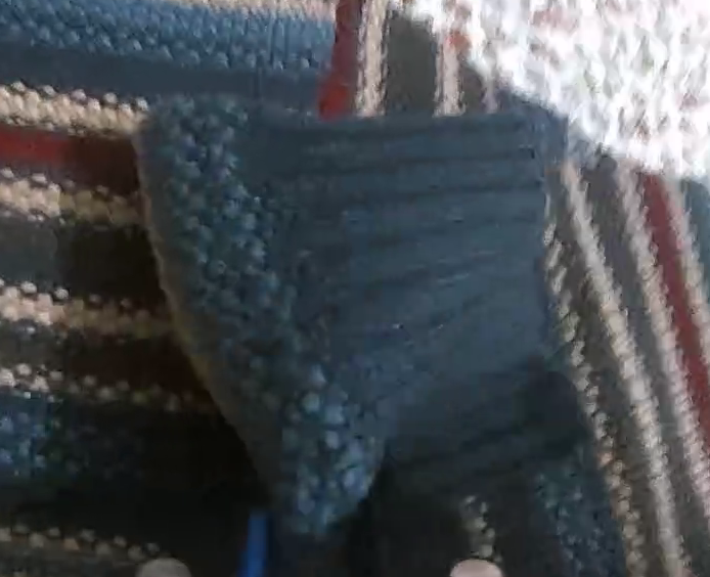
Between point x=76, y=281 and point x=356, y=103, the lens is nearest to point x=76, y=281.
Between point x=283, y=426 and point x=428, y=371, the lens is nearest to point x=283, y=426.
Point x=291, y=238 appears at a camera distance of 11.7 centimetres.
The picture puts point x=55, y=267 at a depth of 12.0 centimetres.
